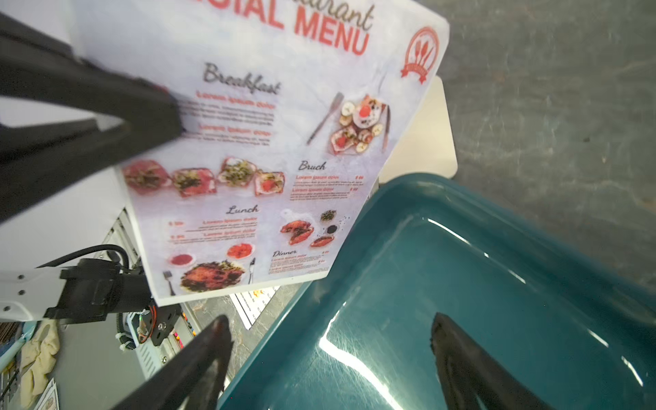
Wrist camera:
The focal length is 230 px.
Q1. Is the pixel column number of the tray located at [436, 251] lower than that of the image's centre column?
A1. no

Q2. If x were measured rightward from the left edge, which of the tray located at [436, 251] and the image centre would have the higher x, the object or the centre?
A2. the object

